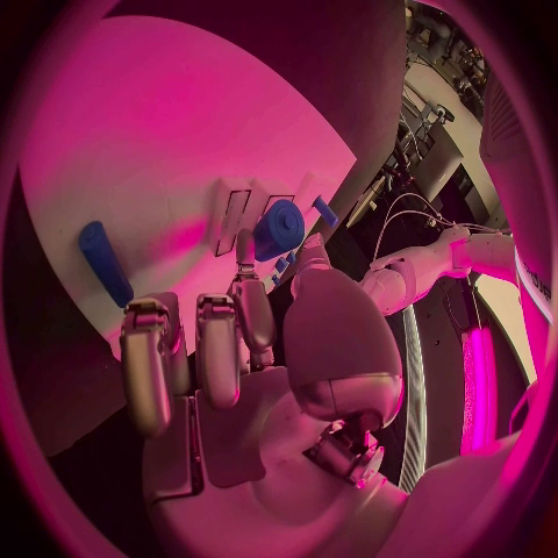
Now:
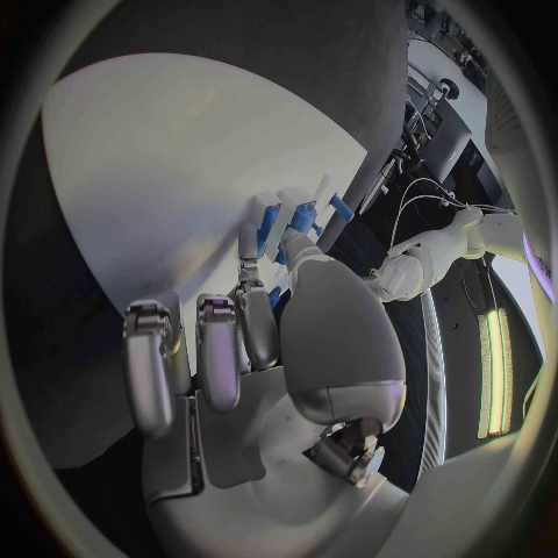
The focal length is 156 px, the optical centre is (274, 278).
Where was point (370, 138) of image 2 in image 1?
[360, 145]
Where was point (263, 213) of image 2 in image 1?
[228, 197]
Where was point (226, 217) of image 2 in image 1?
[186, 199]
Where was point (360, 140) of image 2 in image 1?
[350, 144]
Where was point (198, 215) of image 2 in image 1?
[152, 192]
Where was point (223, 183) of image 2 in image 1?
[182, 158]
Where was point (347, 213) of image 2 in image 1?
[331, 218]
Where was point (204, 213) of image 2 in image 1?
[159, 190]
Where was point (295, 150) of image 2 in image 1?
[272, 135]
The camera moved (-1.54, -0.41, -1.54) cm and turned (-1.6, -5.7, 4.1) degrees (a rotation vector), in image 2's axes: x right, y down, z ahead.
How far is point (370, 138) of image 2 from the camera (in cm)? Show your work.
Same point in image 1: (360, 145)
Lens distortion: too large to triangulate
Depth by eye ≈ 21.4 cm
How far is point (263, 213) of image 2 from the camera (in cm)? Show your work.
Same point in image 1: (228, 197)
Lens distortion: too large to triangulate
Depth by eye ≈ 11.3 cm
